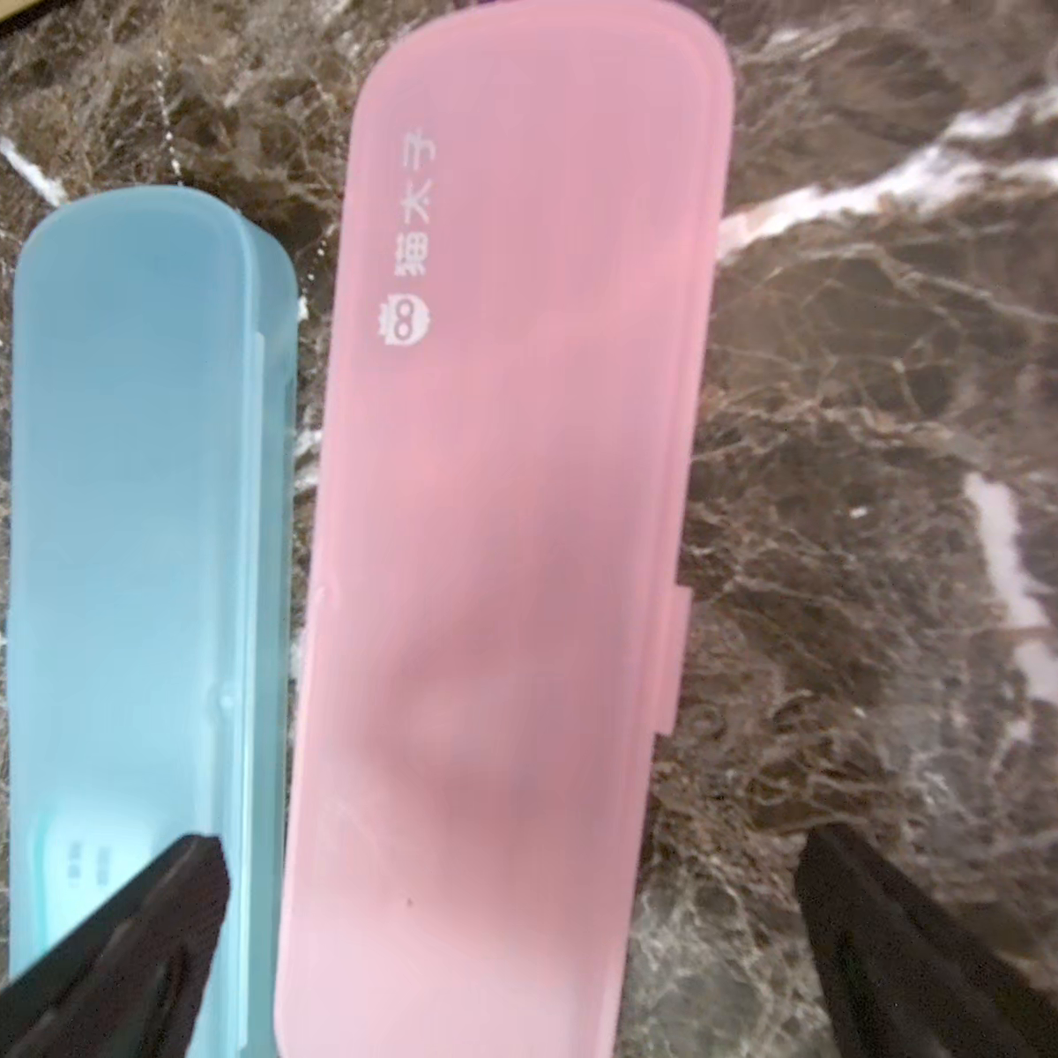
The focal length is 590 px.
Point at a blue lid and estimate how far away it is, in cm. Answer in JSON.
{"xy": [152, 284], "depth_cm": 13.7}
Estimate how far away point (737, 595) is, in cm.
11.8
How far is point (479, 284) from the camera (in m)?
0.116
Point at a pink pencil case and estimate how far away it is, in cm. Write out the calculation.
Position in the image: (494, 648)
Edge pixels: (318, 514), (678, 548)
Size in the image = √((678 − 318)² + (548 − 514)²) = 362 px
True size ≈ 7.2 cm
Distance = focal length × true size / size in the image = 590 × 7.2 / 362 = 11.7 cm
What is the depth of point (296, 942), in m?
0.126
